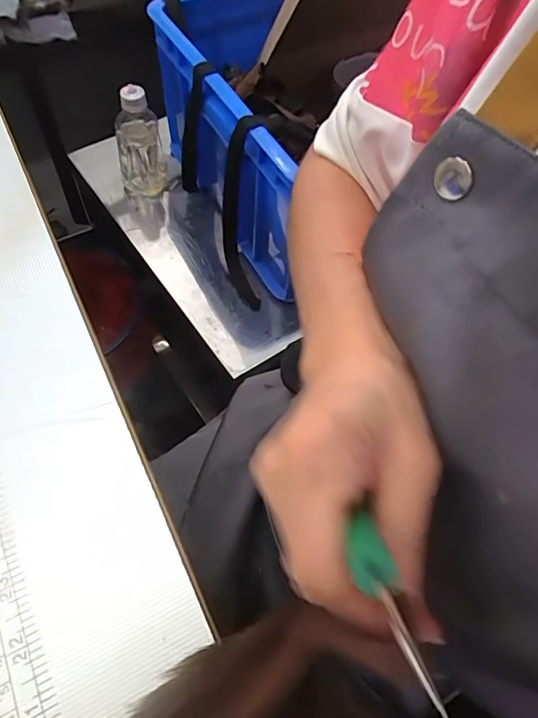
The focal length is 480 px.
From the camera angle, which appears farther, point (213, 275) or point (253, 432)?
point (213, 275)

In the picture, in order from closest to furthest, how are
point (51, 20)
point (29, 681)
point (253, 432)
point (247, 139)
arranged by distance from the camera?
point (29, 681) < point (253, 432) < point (247, 139) < point (51, 20)

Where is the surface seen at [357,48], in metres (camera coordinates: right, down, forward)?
(0.132, -0.464, 0.705)

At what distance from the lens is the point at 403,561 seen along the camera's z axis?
0.527 feet

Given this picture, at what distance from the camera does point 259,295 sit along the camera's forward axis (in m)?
0.610

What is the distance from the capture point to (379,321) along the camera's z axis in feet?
0.736

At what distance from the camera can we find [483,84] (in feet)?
0.625

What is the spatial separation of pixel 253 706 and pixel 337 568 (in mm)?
62

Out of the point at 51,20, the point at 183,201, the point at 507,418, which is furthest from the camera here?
the point at 183,201

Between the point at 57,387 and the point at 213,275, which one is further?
the point at 213,275

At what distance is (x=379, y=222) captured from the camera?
20.8 cm

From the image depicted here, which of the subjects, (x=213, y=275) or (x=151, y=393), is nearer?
(x=213, y=275)

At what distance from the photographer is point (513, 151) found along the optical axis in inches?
6.30

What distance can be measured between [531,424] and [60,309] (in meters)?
0.249

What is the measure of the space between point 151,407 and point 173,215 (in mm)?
461

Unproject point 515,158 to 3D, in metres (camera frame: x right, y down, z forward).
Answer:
(0.081, -0.067, 0.160)

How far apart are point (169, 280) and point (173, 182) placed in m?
0.175

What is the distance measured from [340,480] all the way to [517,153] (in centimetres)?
12.2

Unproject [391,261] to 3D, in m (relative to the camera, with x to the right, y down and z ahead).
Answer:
(0.052, -0.042, 0.205)

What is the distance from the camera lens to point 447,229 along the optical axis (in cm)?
18.3

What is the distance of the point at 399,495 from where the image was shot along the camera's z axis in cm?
16.9

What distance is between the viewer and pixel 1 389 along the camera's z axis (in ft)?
0.839

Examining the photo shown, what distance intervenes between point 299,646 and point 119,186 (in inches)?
26.35
